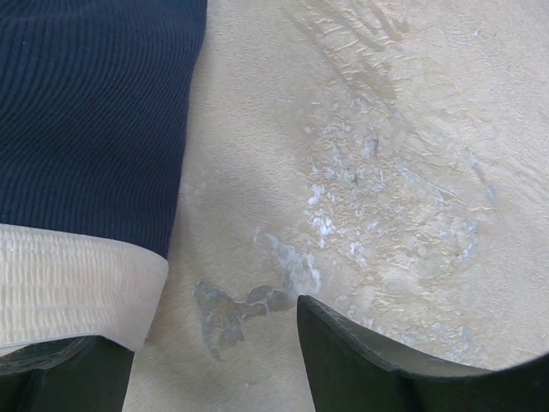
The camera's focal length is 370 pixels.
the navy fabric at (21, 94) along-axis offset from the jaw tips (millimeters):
7
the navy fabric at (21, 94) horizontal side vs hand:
left
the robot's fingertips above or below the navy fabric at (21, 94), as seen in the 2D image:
below
